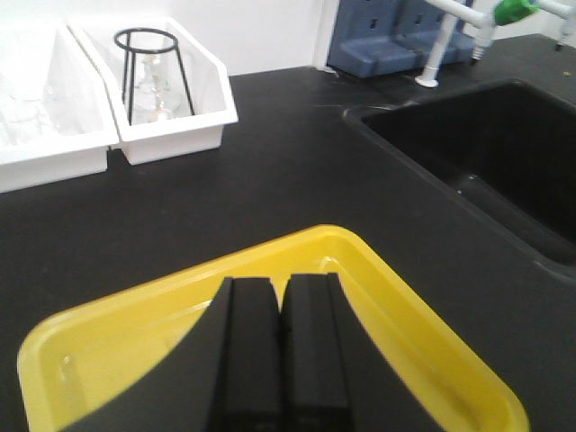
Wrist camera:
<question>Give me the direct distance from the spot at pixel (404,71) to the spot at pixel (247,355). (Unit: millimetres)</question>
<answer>Around 963 mm, point to point.</answer>
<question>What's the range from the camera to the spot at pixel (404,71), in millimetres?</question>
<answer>959 mm or so.</answer>
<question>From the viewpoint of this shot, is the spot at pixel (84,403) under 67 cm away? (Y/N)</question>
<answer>Y</answer>
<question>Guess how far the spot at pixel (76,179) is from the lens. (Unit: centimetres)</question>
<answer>About 54.9 cm from the camera.</answer>
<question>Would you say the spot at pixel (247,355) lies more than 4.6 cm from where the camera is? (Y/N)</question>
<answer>Y</answer>
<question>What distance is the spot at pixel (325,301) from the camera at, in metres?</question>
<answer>It's roughly 0.103 m from the lens.</answer>
